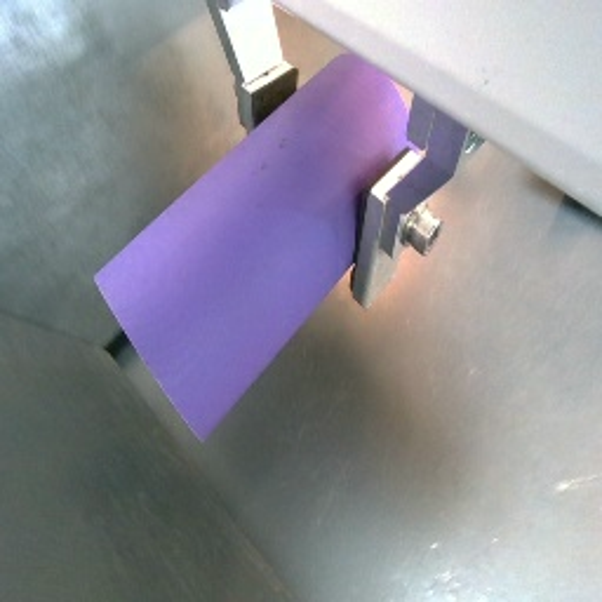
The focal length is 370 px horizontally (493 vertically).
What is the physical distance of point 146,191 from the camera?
0.18m

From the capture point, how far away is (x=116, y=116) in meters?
0.17

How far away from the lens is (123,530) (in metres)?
0.10

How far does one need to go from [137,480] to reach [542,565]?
139mm

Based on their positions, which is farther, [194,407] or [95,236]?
[95,236]

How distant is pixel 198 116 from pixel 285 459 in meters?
0.14

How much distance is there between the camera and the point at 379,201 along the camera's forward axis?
0.377ft

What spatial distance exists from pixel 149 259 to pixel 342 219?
6.5 centimetres

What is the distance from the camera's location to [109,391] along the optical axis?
0.15 meters

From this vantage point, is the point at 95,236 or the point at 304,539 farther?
the point at 95,236

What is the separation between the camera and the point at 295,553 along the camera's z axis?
0.13 m

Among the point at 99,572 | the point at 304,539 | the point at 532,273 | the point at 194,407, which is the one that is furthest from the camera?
the point at 532,273

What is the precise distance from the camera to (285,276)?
4.81 inches

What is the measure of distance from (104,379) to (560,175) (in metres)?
0.16

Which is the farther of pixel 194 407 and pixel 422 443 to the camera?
pixel 422 443

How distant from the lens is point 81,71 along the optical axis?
168mm

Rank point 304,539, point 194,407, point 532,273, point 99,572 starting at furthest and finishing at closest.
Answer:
point 532,273 → point 304,539 → point 194,407 → point 99,572

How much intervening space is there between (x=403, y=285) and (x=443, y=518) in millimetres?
83

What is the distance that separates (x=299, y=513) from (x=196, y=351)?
6.4 cm

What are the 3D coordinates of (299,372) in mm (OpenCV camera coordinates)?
(3, 23, 165)

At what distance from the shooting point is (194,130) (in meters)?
0.19

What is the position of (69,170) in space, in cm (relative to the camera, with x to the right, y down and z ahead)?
(-10.0, -4.5, 16.3)

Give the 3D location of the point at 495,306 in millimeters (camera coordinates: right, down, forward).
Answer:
(96, 1, 175)
